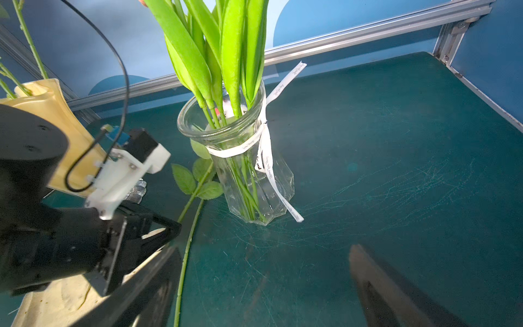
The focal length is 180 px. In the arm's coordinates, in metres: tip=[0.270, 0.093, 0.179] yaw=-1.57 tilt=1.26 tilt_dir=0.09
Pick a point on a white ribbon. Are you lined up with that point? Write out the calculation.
White ribbon: pixel (262, 134)
Where the gripper would land if lowered straight down: (300, 311)
Gap right in the picture ≈ -0.009 m
Gap up in the picture ≈ 0.130 m
Picture right, in the arm's axes = (cos(yaw), sin(yaw)) = (cos(-1.57), sin(-1.57)) = (0.001, -1.000)
Picture up, in the arm's axes = (-sin(yaw), cos(yaw)) = (1.000, 0.001)
Move = gap right × picture right + gap up × picture up = -0.009 × (0.001, -1.000) + 0.130 × (1.000, 0.001) = (0.130, 0.009) m
Target = tip + move = (0.270, 0.093) + (0.130, 0.009) = (0.400, 0.102) m
Length of the move = √(0.130² + 0.009²) = 0.130 m
Lined up (within 0.02 m)? 0.130 ≥ 0.02, so no
